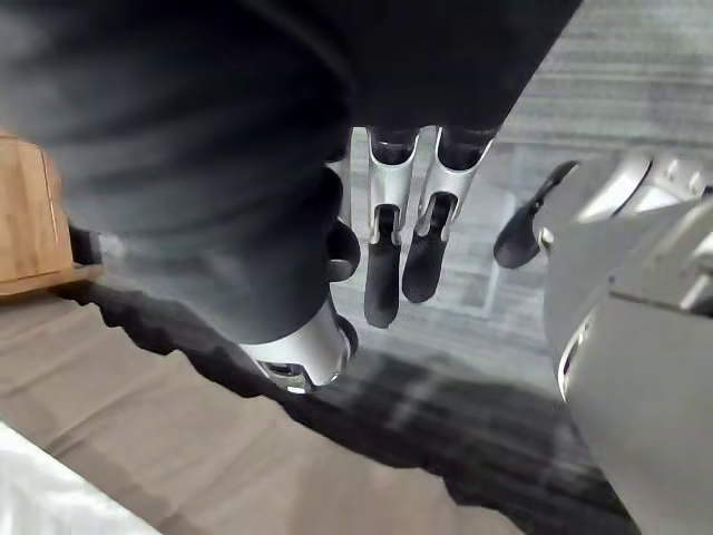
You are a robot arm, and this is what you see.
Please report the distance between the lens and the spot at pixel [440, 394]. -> Somewhere near 63.6 centimeters.
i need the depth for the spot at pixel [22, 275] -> Somewhere near 80.9 centimeters.
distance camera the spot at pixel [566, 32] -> It's 44.9 centimeters away.
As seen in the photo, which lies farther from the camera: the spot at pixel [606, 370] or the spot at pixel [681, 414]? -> The spot at pixel [606, 370] sits farther back.
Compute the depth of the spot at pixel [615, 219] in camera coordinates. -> About 18.0 centimeters from the camera.
